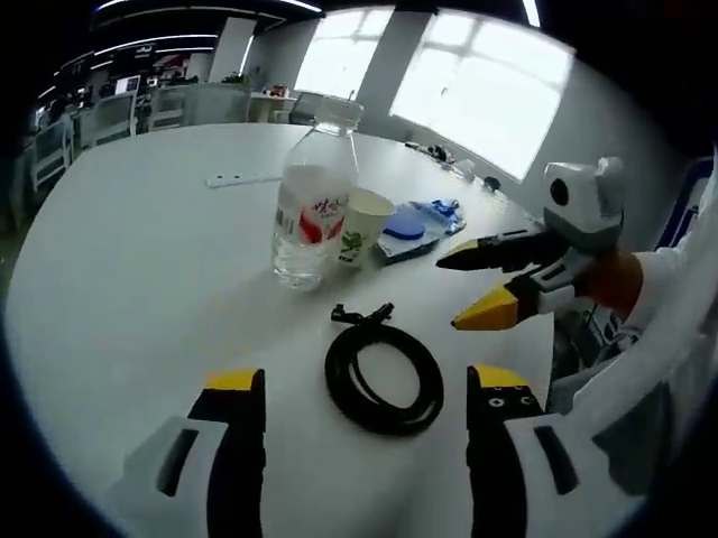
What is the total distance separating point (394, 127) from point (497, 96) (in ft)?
4.29

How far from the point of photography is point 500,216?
2.791ft

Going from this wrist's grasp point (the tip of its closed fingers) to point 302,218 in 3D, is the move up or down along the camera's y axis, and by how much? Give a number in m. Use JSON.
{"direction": "up", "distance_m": 0.087}

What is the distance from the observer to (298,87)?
3307 millimetres

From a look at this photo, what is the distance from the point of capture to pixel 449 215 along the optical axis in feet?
1.70

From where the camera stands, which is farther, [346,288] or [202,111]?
[202,111]

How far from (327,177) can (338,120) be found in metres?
0.04

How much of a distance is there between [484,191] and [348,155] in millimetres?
1306

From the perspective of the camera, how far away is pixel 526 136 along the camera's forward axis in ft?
5.31

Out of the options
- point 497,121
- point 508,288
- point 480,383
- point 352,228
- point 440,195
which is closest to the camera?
point 480,383

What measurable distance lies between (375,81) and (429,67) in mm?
779

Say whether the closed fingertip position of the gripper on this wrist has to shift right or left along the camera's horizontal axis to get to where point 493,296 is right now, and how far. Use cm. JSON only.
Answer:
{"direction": "right", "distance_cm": 9.5}

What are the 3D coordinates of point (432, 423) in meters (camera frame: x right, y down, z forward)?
(0.056, 0.132, 0.162)

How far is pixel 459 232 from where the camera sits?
1.663 ft

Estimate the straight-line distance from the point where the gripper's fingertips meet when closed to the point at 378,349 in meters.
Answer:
0.09

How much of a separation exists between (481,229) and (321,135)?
0.58 m

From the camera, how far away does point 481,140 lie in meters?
1.94

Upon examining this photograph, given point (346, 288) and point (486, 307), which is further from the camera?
point (346, 288)

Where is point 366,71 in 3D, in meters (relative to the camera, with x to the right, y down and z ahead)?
(-0.002, -2.677, 2.420)

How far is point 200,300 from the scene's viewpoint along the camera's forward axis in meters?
0.17

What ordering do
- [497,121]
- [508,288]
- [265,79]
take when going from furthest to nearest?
[265,79] > [497,121] > [508,288]

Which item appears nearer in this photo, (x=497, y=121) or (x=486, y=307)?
(x=486, y=307)

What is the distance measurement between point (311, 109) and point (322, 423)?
321.5 cm

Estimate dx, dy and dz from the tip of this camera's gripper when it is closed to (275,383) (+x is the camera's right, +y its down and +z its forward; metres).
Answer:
(-0.065, 0.037, 0.026)

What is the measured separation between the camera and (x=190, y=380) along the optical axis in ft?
0.40

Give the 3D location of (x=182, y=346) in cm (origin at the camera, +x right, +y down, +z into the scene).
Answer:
(-14.6, 6.4, 13.7)

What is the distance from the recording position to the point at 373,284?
275 mm
